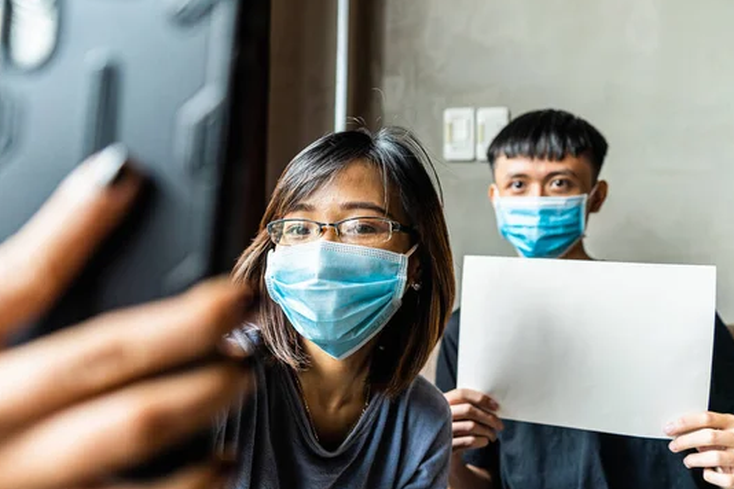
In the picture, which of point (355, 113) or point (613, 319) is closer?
point (613, 319)

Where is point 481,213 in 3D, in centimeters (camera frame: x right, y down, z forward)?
(26, -7, 136)

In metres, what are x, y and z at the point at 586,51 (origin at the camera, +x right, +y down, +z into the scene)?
(0.47, -0.42, 1.29)

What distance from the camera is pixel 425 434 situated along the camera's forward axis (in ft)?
2.52

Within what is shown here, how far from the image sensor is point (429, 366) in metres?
1.09

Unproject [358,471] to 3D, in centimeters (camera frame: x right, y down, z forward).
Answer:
(-1, 27, 72)

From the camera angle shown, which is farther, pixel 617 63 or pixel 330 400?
pixel 617 63

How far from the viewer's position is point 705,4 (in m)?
1.23

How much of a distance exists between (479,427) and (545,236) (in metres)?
0.35

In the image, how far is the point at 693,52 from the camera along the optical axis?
124 cm

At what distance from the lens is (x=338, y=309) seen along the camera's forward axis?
2.27 ft

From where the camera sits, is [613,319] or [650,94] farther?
[650,94]

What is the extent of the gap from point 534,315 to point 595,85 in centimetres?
65

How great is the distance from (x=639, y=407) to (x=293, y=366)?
487 mm

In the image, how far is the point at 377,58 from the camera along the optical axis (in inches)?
55.5

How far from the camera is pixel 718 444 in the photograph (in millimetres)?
804

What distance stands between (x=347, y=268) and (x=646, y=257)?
2.84 ft

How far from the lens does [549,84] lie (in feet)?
4.32

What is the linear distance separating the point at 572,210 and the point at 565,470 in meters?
0.42

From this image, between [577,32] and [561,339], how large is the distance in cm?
75

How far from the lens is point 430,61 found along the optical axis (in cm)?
138
